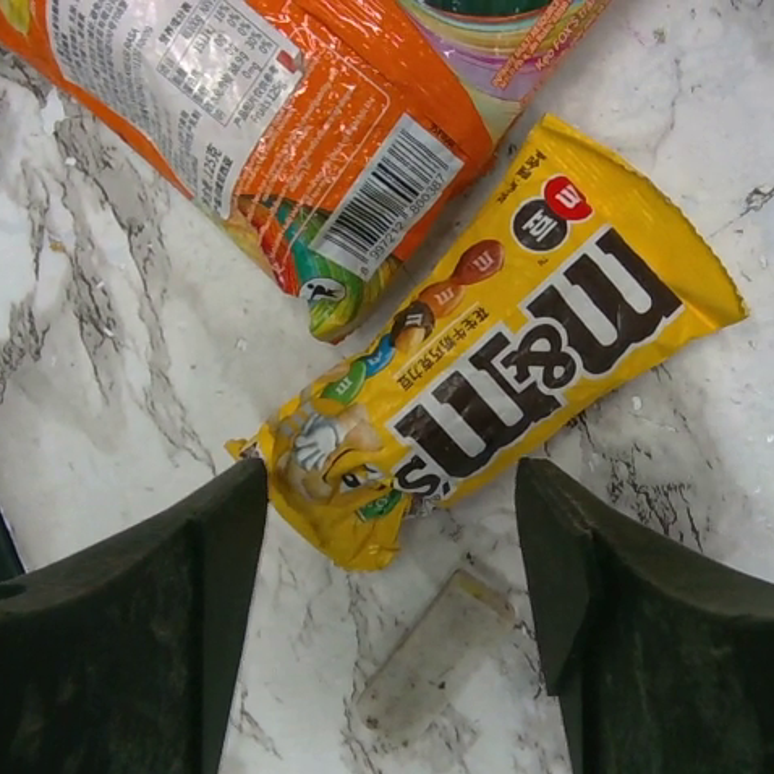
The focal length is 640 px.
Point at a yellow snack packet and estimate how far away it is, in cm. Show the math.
Location: (577, 279)
Endpoints: (322, 550), (664, 196)
Size in pixels = √((664 - 322)² + (550 - 196)²) = 492 px
True size ≈ 12.1 cm
Depth = focal length × true size / size in pixels = 640 × 12.1 / 492 = 15.7 cm
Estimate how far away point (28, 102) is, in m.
0.19
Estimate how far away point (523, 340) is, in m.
0.14
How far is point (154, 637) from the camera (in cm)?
8.3
